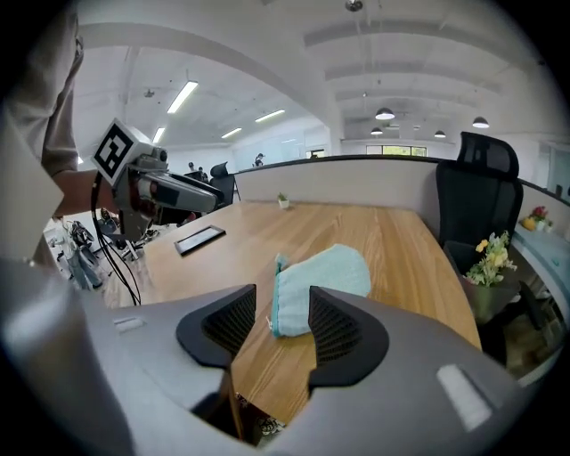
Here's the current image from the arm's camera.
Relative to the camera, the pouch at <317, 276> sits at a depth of 8.9 in.
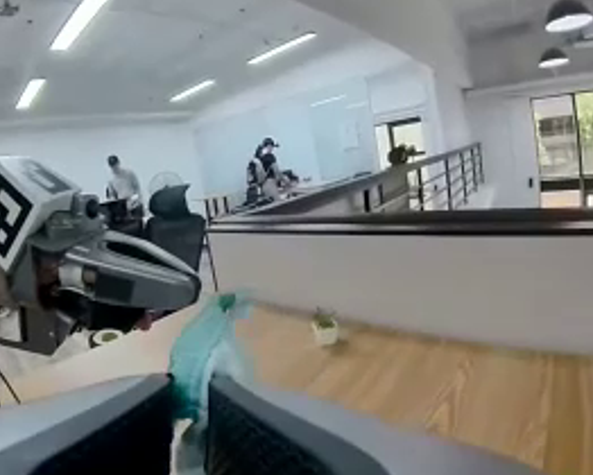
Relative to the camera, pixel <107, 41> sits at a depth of 163.8 in.
